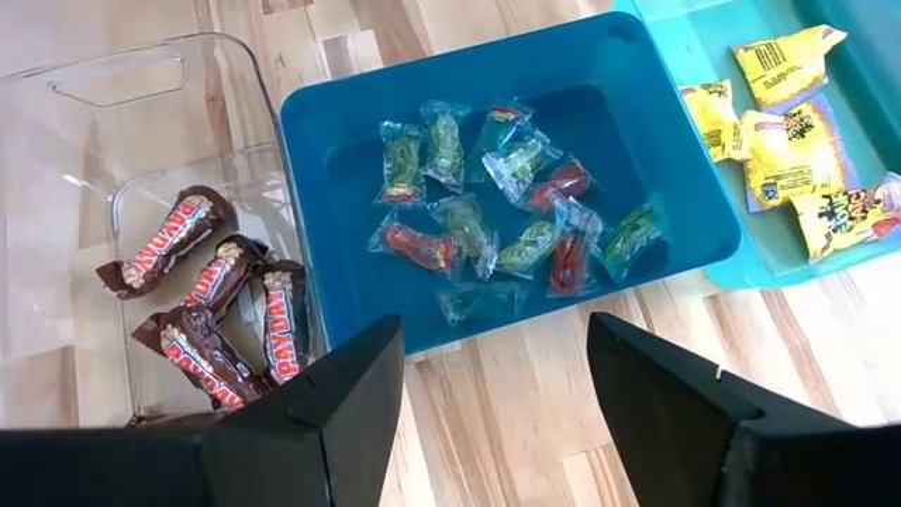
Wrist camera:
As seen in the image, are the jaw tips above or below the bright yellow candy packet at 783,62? Below
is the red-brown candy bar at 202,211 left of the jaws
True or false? True
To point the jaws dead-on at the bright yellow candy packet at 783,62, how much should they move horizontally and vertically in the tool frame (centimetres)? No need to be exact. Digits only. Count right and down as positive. +24, -7
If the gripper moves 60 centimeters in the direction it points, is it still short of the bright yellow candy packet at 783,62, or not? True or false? False
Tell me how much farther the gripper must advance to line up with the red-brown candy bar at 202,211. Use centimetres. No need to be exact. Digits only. 21
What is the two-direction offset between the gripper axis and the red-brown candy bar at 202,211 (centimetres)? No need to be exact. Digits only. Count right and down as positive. -19, +3
